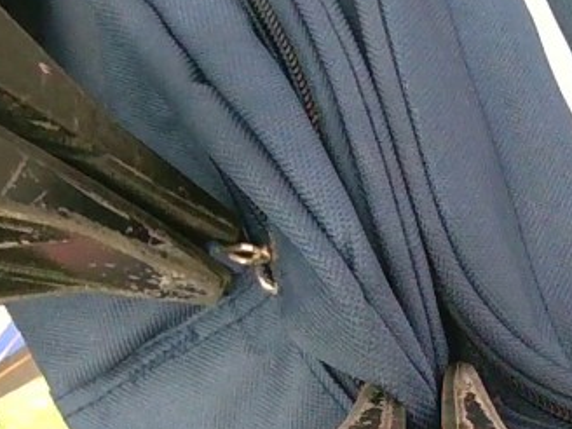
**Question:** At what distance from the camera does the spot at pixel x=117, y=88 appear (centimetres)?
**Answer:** 16.6 cm

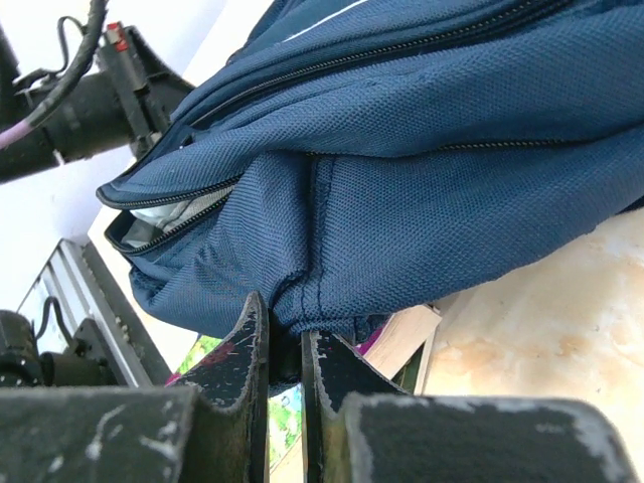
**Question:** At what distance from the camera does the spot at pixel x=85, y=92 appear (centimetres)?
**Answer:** 29.7 cm

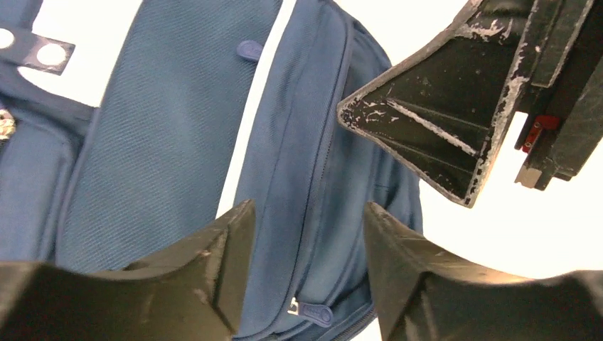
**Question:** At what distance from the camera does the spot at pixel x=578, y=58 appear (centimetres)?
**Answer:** 9.5 cm

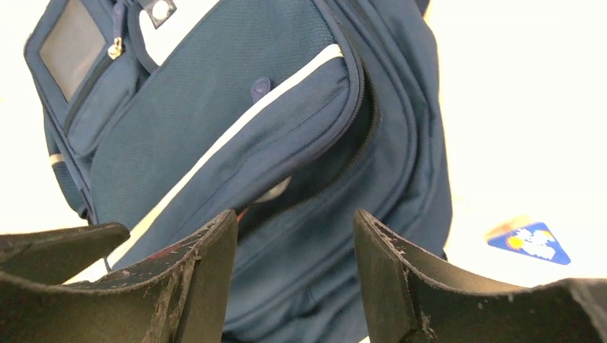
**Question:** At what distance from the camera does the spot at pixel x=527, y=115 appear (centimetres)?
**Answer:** 23.0 cm

